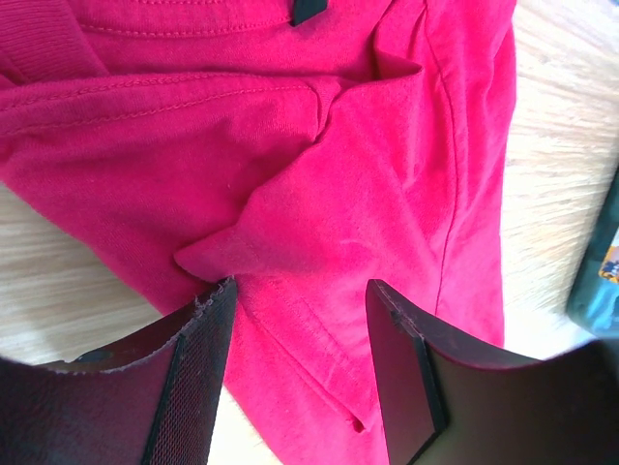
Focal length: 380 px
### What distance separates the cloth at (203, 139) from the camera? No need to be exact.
5 in.

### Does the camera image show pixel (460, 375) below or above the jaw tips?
Below.

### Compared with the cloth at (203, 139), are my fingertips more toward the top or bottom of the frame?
Bottom.

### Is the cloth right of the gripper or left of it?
Left.

